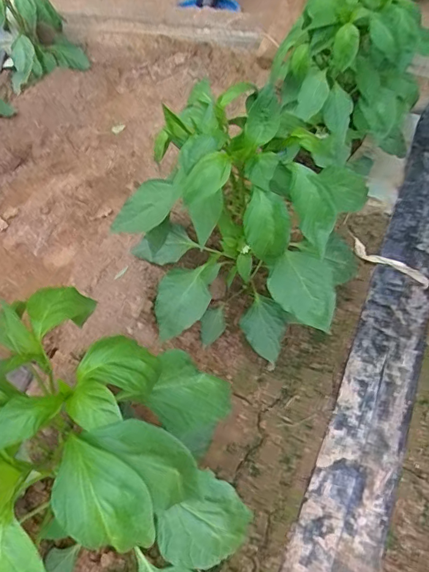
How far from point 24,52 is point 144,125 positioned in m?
0.44

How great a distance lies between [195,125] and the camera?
638 millimetres

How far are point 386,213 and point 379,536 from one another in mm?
668

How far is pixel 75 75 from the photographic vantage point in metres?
1.39

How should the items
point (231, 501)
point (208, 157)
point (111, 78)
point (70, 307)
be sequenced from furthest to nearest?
point (111, 78)
point (208, 157)
point (231, 501)
point (70, 307)

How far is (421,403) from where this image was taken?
2.449 ft

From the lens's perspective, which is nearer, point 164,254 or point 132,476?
point 132,476

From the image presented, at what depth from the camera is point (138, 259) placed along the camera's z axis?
843 mm

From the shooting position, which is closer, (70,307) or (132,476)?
(132,476)

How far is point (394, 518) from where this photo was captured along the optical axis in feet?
2.13

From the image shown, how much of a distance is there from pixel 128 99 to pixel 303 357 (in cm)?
99.0

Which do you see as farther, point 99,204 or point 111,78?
point 111,78

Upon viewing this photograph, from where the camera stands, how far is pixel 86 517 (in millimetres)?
317

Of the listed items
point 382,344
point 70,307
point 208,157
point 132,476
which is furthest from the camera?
point 382,344

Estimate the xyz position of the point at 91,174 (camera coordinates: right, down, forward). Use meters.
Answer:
(-0.323, -0.294, 1.203)

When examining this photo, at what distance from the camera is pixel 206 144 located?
0.57 metres

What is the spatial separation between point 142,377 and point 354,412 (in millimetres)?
488

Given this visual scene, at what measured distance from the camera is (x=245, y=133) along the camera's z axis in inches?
23.02

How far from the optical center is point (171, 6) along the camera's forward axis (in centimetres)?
170.5

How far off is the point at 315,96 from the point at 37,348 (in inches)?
28.31

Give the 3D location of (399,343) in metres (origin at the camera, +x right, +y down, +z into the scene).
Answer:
(0.332, 0.104, 0.822)

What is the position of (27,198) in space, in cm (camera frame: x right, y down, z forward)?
(-47.0, -22.1, 115.2)

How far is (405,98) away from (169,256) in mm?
652
